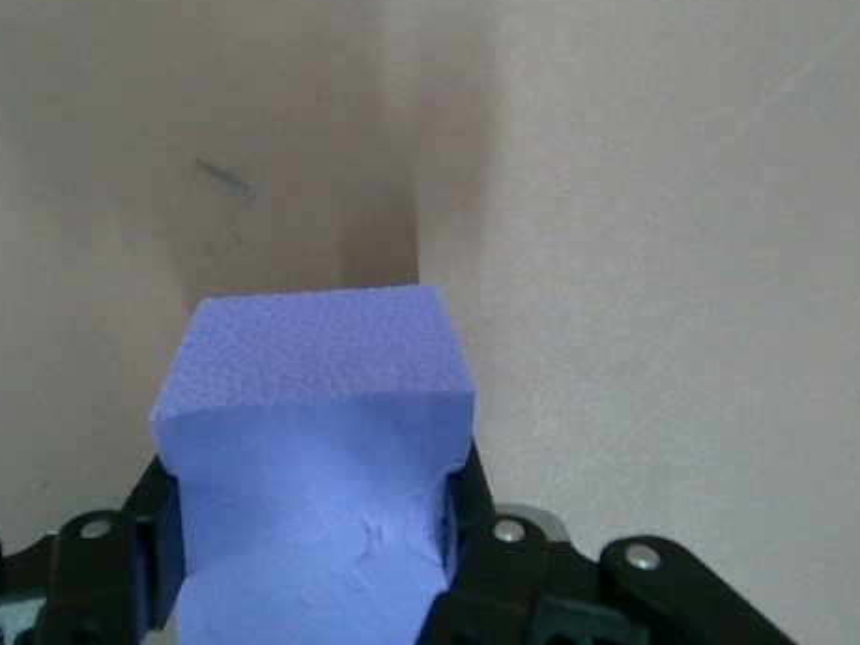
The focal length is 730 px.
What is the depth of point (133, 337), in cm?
21.9
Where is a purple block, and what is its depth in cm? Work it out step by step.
Pixel: (313, 415)
Endpoints: (174, 473), (447, 473)
Size in pixels = 447 - 174 = 273 px
True size ≈ 5.1 cm
Distance = focal length * true size / size in pixels = 730 * 5.1 / 273 = 13.6 cm
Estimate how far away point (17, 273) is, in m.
0.218
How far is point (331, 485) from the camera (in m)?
0.134
